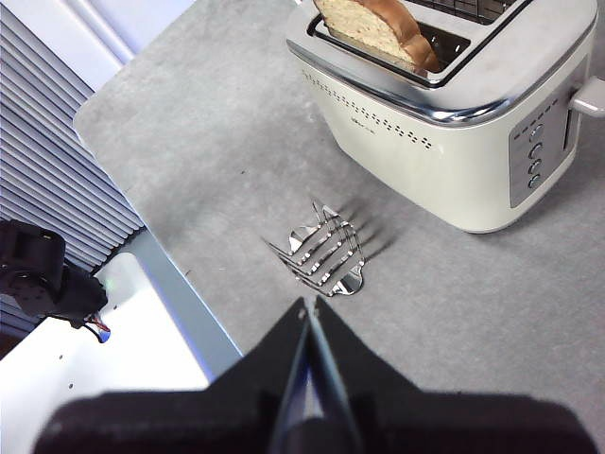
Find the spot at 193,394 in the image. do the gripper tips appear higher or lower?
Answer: higher
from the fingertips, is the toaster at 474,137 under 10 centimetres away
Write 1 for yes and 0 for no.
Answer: 0
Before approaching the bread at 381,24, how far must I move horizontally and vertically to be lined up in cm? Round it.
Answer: right 5, then up 10
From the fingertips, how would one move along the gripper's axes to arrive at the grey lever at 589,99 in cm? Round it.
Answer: right 20, then up 5, then forward 21
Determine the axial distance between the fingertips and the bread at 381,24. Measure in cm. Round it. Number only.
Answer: 23
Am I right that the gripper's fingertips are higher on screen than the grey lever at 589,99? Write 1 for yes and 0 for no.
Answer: 0
